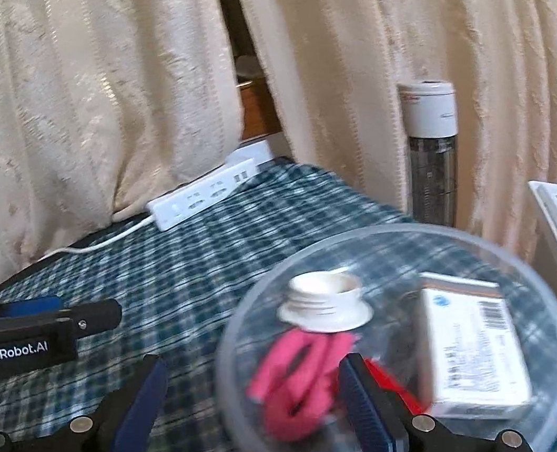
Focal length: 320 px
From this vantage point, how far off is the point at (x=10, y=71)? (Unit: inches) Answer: 12.5 inches.
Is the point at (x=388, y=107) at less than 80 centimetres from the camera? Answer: Yep.
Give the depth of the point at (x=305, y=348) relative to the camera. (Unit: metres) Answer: 0.200 metres.
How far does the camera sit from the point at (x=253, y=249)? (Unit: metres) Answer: 0.350 metres.
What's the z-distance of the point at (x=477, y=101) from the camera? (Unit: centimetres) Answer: 63.0 centimetres.
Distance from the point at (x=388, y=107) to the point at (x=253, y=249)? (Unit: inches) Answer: 13.0 inches.
